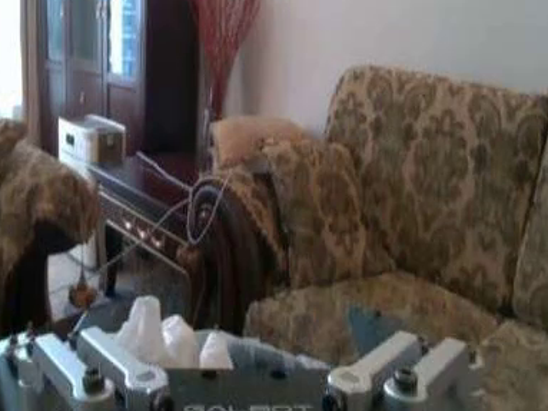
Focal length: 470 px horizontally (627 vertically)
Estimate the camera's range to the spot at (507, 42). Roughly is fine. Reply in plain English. From the look of it, the spot at (507, 42) is 183 cm from the camera.
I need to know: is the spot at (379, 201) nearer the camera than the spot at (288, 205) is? No.
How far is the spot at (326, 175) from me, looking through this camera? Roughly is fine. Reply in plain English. The distance from the camera to the spot at (326, 175) comes out to 165 cm.
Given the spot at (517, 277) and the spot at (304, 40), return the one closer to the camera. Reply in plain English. Between the spot at (517, 277) and the spot at (304, 40), the one closer to the camera is the spot at (517, 277).
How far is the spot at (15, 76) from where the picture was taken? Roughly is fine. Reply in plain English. The camera sees the spot at (15, 76) at a depth of 363 cm.
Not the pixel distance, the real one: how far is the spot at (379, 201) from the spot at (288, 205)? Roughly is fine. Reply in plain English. The straight-line distance between the spot at (379, 201) and the spot at (288, 205) is 42 cm.
